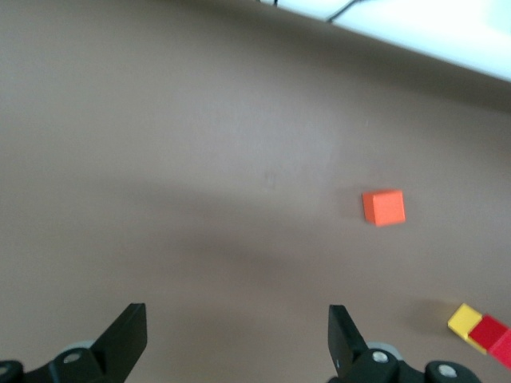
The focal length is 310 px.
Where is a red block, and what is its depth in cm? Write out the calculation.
Pixel: (489, 330)
Opposite edges: (478, 343), (497, 320)
Apparent size = sqrt((497 - 478)^2 + (343 - 320)^2) = 30 px
True size ≈ 4.8 cm
Distance from the camera = focal length * true size / apparent size = 310 * 4.8 / 30 = 49.6 cm
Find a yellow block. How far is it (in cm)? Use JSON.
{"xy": [465, 318], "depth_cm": 55.0}
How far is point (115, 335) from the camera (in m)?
0.119
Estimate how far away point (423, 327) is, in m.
0.575
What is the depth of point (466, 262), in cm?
56.4
